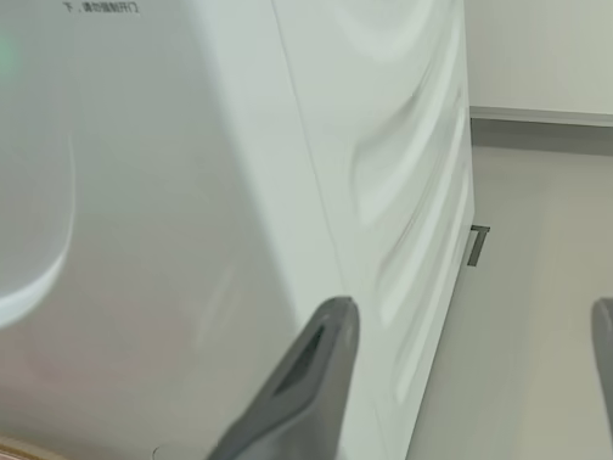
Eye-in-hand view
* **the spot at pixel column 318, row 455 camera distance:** 8 centimeters
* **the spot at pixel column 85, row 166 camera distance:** 29 centimeters
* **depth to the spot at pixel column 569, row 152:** 90 centimeters
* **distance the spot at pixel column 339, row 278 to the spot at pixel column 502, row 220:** 50 centimeters
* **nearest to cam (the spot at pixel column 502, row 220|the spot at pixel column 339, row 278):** the spot at pixel column 339, row 278
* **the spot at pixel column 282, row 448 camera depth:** 8 centimeters
